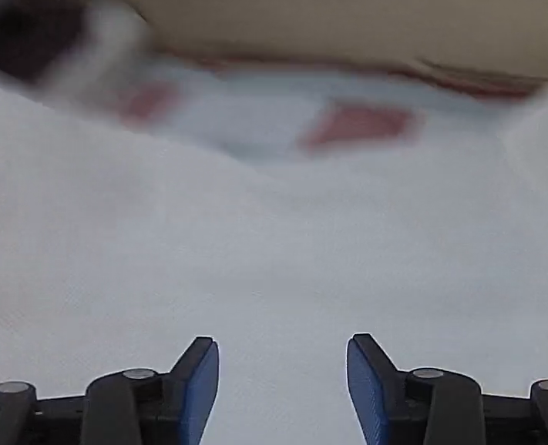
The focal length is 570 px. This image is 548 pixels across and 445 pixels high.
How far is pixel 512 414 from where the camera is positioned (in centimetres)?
8.4

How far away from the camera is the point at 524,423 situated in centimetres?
8.3

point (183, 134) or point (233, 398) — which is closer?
point (233, 398)

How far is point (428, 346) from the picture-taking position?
0.765 ft

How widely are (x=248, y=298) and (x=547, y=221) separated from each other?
158mm

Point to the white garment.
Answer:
(290,242)

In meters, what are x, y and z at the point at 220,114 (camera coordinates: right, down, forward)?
(-0.041, -0.084, 0.438)

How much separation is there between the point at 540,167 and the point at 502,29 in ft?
0.395

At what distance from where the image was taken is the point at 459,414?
0.080 m

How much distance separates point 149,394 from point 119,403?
0.038 ft

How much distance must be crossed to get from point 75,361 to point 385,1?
1.064 ft

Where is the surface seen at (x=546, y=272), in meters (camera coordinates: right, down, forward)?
(0.125, 0.023, 0.242)

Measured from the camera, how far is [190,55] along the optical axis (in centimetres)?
52.4

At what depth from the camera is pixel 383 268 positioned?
279mm

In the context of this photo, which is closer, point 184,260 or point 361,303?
point 361,303

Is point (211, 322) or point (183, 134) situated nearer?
point (211, 322)

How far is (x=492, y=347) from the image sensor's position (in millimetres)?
224

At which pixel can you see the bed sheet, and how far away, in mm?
[259, 119], 422 mm

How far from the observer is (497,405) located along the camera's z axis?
0.087 m
